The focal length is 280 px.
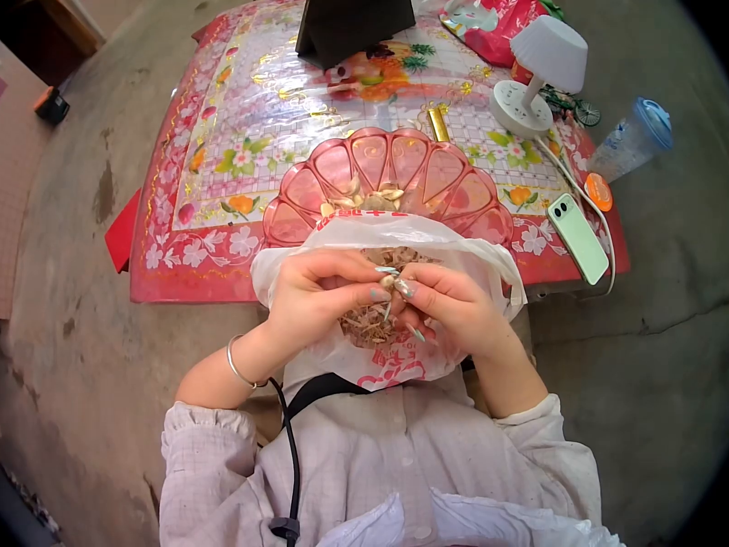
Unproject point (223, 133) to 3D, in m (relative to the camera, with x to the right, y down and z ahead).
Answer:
(-0.261, -0.264, 0.431)

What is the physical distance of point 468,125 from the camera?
16.44 inches

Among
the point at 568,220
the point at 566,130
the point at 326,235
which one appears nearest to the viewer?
the point at 326,235

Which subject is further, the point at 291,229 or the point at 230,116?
the point at 230,116

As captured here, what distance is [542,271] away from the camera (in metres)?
0.37

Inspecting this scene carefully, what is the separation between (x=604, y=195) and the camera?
36.3cm

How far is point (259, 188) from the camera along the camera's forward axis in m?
0.41

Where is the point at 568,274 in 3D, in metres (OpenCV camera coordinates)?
(0.332, 0.004, 0.369)

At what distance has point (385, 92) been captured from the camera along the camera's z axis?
0.43m

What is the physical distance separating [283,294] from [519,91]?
55.4 cm

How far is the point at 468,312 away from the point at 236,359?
0.21m

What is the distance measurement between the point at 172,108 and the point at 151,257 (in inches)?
14.57

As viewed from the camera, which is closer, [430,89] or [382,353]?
[382,353]

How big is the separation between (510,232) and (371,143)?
27.2cm

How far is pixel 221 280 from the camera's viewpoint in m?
0.39

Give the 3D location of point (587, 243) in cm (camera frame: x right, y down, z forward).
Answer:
(38.6, -4.8, 36.9)

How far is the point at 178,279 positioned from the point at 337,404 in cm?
31.6

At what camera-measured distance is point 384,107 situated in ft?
1.41

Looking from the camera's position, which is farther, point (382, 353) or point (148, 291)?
point (148, 291)

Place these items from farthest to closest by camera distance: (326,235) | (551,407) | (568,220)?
(568,220)
(551,407)
(326,235)

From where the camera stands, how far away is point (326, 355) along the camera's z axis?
259 mm

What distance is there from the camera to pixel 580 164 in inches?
15.93

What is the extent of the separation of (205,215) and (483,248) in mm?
410
